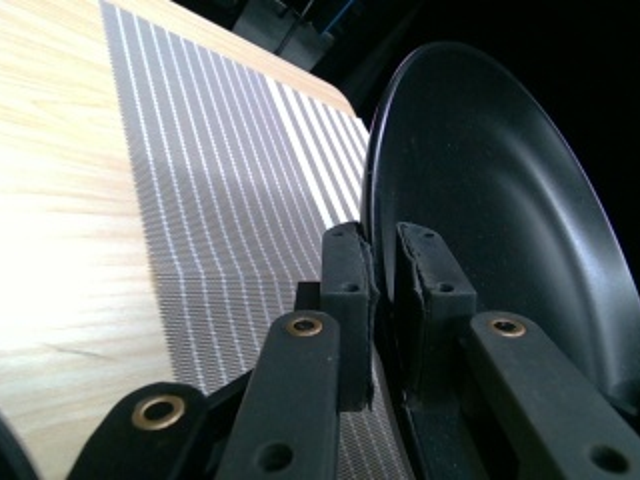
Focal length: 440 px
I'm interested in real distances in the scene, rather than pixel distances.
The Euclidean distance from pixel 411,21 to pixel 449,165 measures 1430 millimeters.
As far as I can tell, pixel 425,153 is 183 millimeters from the camera.
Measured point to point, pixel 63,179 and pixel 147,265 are 57 millimeters apart.
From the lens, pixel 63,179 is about 217 millimeters away.
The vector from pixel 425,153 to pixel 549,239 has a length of 93 millimeters.
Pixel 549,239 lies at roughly 222 millimeters from the camera.
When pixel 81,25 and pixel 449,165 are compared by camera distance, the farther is pixel 81,25.
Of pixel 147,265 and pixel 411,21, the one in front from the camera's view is pixel 147,265.
